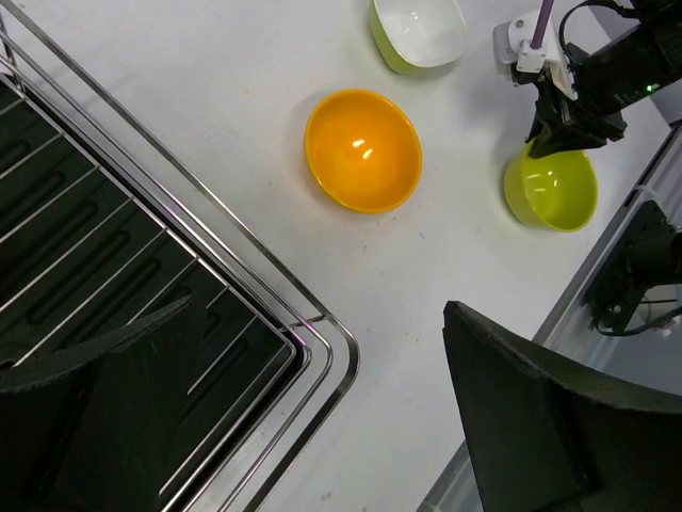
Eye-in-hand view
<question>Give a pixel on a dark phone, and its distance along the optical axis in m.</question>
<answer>not in view</answer>
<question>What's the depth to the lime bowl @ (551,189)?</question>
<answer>0.502 m</answer>
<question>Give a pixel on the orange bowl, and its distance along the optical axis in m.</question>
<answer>(362,149), 0.401 m</answer>
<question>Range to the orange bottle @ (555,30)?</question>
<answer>not in the image</answer>
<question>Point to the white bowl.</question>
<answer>(419,30)</answer>
